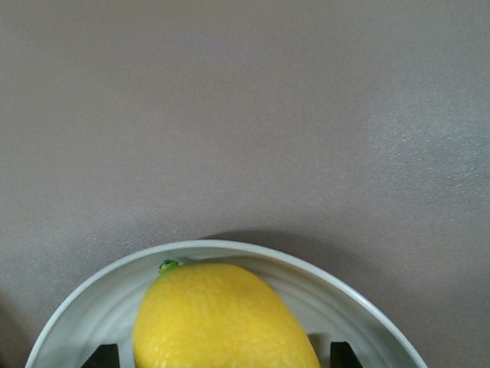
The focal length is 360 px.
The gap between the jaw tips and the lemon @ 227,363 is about 0.053 metres.
